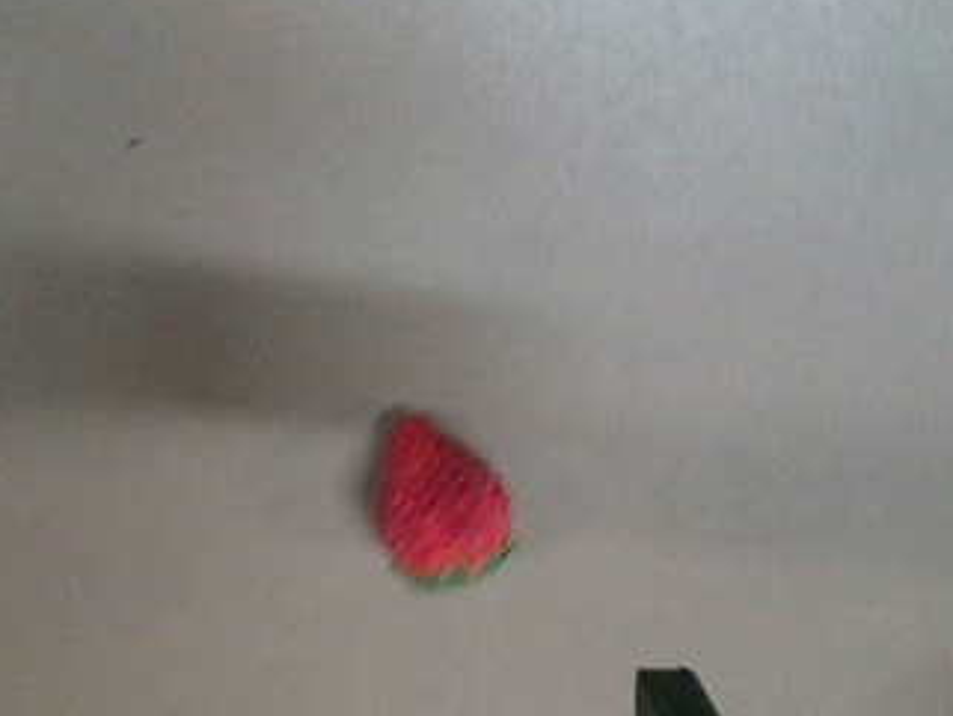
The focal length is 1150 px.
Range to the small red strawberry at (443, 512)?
~25.7 cm

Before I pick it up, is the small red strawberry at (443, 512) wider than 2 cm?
Yes

